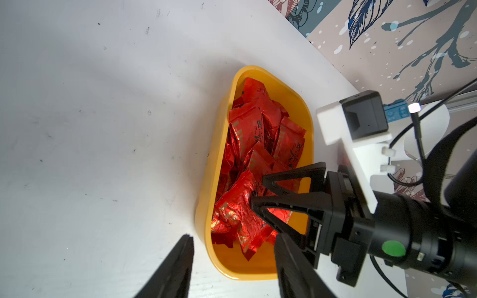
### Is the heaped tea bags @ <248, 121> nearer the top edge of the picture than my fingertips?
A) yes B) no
A)

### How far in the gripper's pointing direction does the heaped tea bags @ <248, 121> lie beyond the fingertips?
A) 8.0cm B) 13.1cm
B)

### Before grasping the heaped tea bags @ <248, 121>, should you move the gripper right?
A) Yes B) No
A)

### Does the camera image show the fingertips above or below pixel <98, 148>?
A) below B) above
A)

